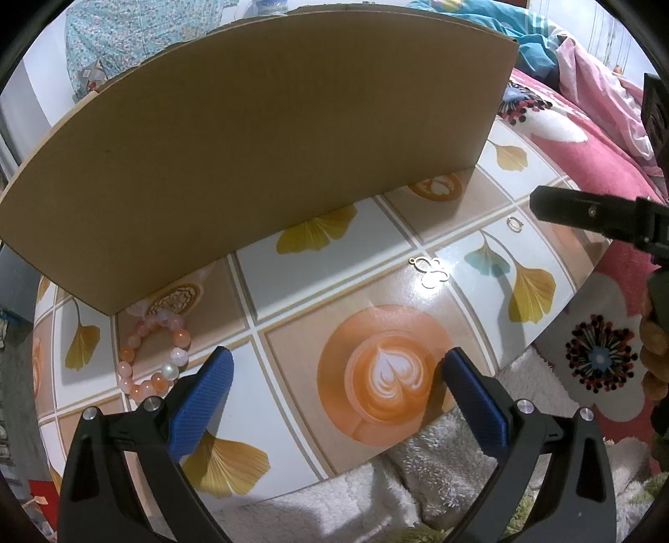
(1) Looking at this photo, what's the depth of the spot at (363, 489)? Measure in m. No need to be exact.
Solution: About 0.09 metres.
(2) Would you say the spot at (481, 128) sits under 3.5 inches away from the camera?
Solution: No.
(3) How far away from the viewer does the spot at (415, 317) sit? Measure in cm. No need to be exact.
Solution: About 12 centimetres.
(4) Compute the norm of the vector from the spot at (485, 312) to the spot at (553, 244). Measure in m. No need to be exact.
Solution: About 0.09 metres.
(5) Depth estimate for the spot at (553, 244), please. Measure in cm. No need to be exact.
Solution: About 14 centimetres.
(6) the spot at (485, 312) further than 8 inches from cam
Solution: No.
